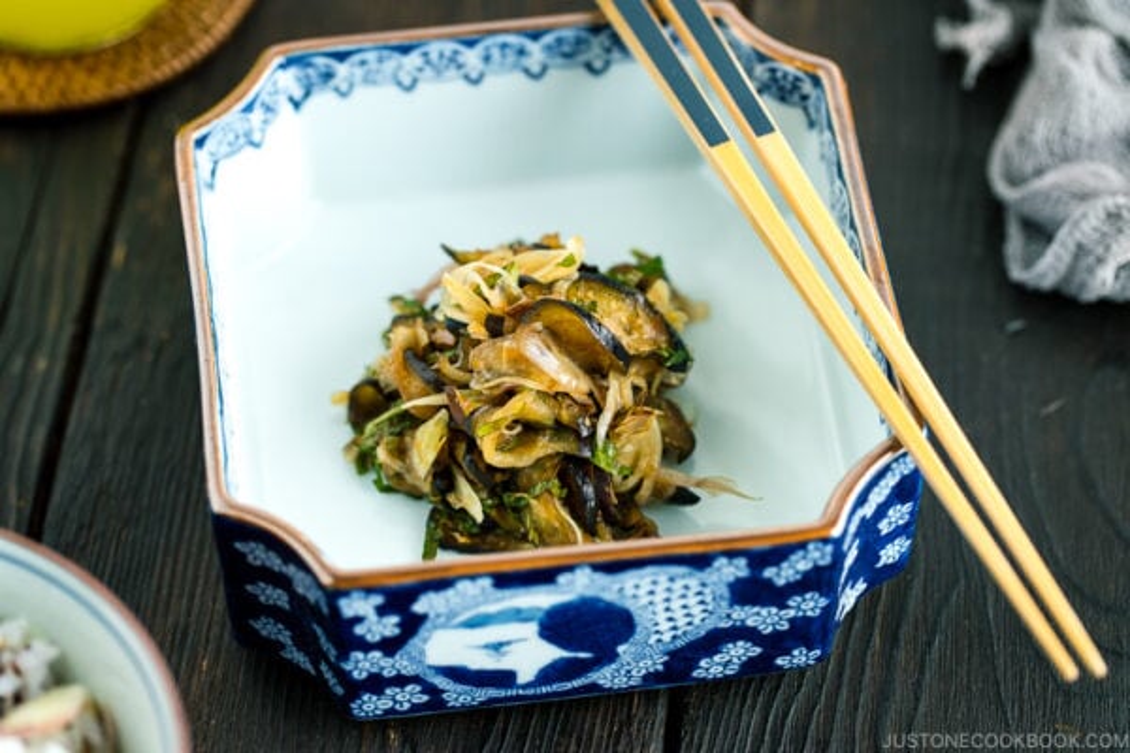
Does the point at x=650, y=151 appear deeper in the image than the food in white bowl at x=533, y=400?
Yes
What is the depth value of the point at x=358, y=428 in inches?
21.7 inches
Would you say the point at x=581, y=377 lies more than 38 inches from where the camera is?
No
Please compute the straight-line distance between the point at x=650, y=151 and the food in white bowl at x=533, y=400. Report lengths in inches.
4.1 inches
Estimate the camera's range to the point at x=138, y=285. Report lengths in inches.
23.7 inches
